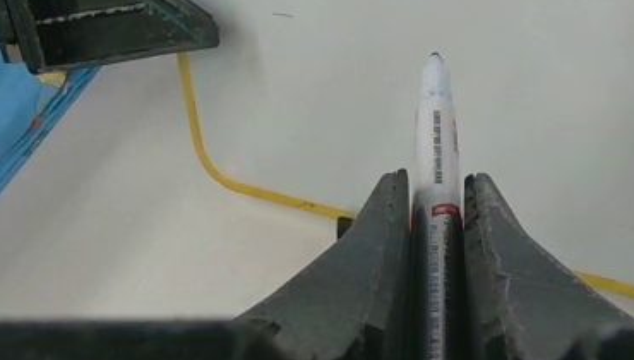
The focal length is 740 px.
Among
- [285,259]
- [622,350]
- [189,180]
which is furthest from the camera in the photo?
[189,180]

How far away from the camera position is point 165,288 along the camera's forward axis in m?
0.441

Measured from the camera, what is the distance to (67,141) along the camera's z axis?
52.4 centimetres

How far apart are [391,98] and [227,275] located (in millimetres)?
151

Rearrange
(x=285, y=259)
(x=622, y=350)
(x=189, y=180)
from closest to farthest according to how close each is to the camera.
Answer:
(x=622, y=350) < (x=285, y=259) < (x=189, y=180)

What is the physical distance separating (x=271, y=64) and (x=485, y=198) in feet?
0.837

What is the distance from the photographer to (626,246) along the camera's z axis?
304 mm

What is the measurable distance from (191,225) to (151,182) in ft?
0.151

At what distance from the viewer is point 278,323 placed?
80 millimetres

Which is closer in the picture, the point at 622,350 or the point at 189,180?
the point at 622,350

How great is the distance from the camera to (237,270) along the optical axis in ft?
1.404

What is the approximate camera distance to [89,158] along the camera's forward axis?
509 mm

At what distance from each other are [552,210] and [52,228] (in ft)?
1.040

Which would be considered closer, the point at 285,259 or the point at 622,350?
the point at 622,350

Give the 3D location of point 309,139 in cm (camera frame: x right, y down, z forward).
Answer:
(-0.2, -2.1, 37.8)

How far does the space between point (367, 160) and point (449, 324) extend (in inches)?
10.24

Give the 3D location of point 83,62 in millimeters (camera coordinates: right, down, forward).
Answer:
(-109, -57, 373)

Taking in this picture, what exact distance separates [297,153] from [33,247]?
19.9 centimetres

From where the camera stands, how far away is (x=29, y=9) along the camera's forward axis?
0.353 metres

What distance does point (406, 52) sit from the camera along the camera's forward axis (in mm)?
321

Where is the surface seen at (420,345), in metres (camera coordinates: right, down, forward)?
(0.015, 0.023, 0.104)

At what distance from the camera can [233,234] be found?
0.439 metres
